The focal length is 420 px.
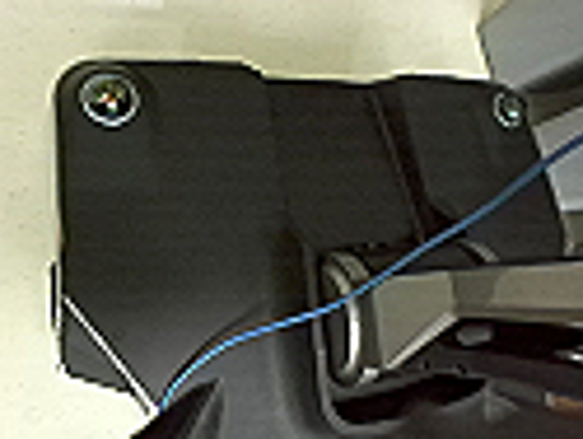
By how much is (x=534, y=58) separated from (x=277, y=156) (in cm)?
74.6

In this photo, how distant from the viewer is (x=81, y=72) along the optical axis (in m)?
0.427

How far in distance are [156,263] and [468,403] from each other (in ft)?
1.176

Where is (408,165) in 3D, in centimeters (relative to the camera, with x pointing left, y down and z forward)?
(-15.1, -7.0, 55.3)

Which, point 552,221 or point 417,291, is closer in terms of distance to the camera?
point 417,291

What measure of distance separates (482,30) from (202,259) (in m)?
0.954

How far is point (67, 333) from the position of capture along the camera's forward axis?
382 millimetres

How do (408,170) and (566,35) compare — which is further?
(566,35)

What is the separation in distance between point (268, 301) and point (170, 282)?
0.316 ft

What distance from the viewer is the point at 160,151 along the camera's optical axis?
0.440 metres

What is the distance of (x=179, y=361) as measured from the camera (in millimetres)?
385

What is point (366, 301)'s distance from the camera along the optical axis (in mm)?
356

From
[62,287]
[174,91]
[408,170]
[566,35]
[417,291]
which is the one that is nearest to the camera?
[417,291]

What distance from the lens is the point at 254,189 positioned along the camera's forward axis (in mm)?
454

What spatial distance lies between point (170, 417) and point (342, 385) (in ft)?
1.029

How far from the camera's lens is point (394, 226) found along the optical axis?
535 mm

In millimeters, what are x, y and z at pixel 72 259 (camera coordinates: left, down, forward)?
(204, 37, 392)

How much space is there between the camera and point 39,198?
65.2 cm

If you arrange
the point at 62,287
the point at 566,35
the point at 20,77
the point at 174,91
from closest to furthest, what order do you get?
the point at 62,287, the point at 174,91, the point at 20,77, the point at 566,35

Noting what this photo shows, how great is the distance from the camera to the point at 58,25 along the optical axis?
2.294ft

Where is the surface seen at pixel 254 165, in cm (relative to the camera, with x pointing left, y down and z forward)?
(4.1, -5.9, 46.3)

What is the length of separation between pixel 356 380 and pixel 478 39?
38.32 inches

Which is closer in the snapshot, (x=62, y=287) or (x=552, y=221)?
(x=62, y=287)
